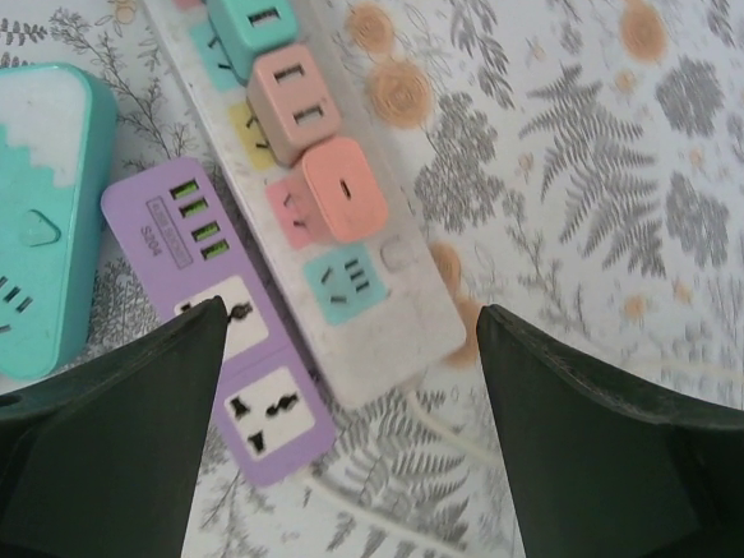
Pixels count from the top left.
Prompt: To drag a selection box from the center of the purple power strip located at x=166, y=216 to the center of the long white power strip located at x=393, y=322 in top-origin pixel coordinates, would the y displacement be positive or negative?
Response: positive

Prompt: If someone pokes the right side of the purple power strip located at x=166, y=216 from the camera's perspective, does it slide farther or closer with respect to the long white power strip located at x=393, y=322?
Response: farther

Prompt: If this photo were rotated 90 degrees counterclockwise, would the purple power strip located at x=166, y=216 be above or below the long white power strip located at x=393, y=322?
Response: below

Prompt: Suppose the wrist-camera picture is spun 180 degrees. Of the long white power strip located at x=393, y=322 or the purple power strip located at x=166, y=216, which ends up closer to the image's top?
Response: the long white power strip

